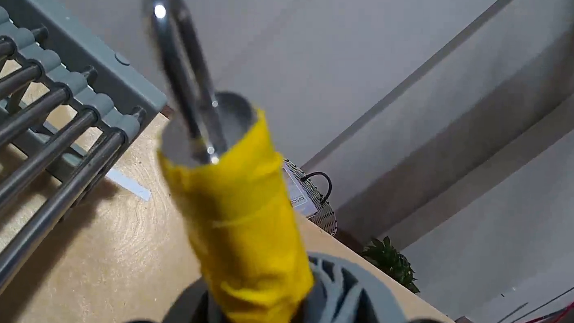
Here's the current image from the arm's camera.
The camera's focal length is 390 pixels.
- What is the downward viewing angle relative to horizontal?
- 25 deg
